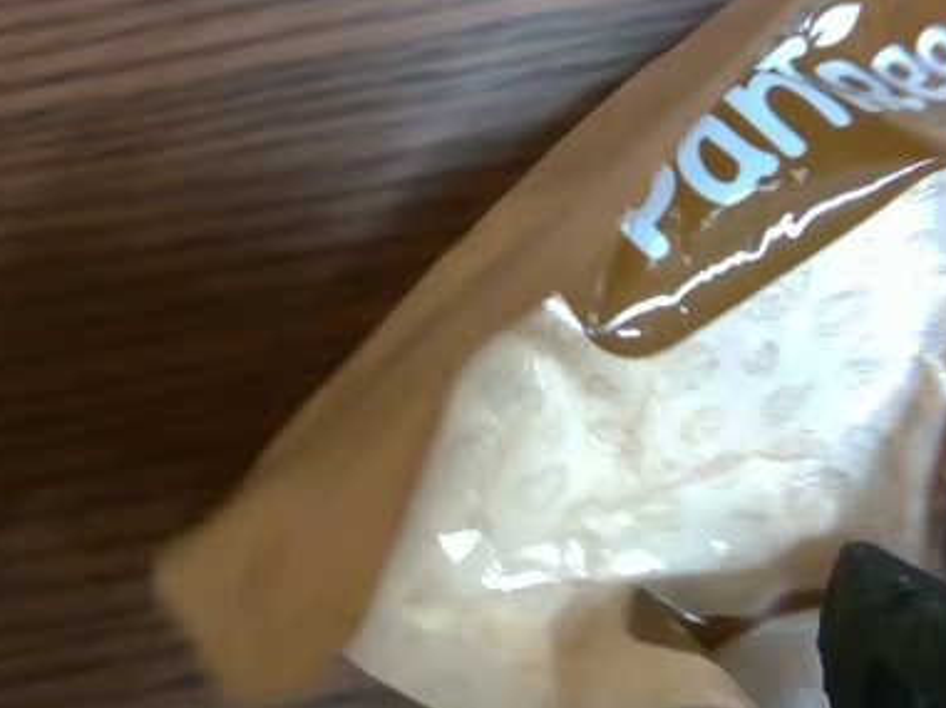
fingertip plane to the packet at column 639, row 408	1.7 cm
the packet at column 639, row 408 offset above or below gripper aim (wrist camera)	Up by 1.4 cm
TCP lateral offset to the packet at column 639, row 408	Right by 3.4 cm
